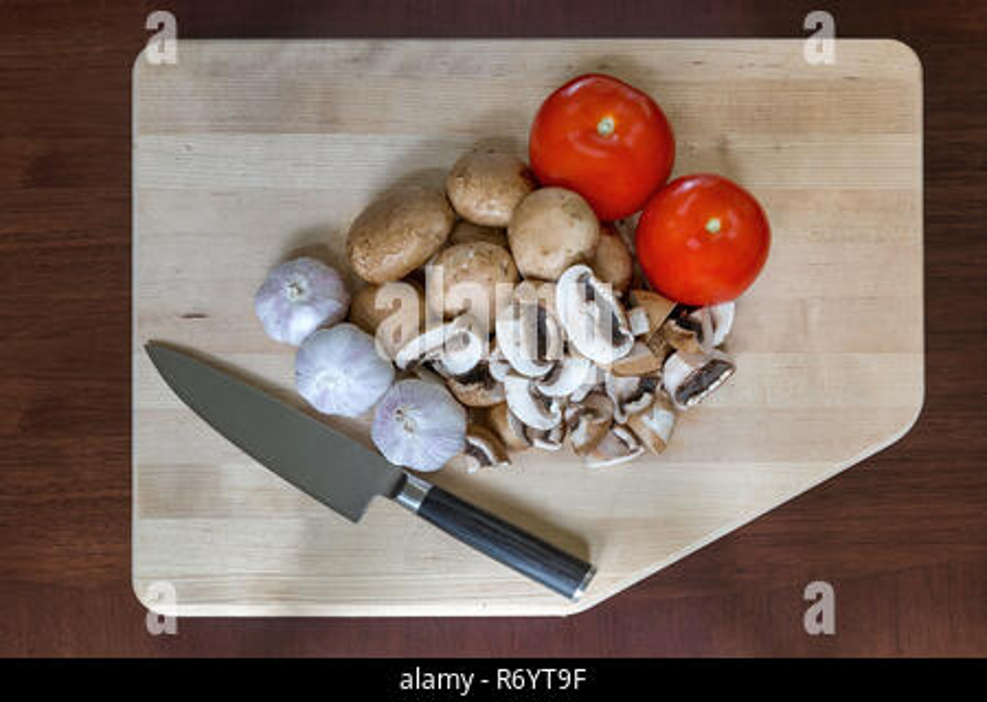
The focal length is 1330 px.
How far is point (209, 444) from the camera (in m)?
0.771
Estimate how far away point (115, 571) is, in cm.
81.3
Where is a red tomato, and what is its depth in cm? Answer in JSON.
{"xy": [602, 143], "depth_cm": 71.1}
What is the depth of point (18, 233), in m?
0.813
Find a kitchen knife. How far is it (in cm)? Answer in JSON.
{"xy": [352, 470], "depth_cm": 75.9}
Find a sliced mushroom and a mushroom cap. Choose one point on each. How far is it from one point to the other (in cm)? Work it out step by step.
Sliced mushroom: pixel (593, 316), depth ≈ 72.0 cm
Mushroom cap: pixel (398, 233), depth ≈ 72.7 cm
Offset across the image ≈ 11.6 cm
Depth offset = 72.7 - 72.0 = 0.7 cm
Total distance = √(offset across the image² + depth offset²) = √(11.6² + 0.7²) = 11.6 cm
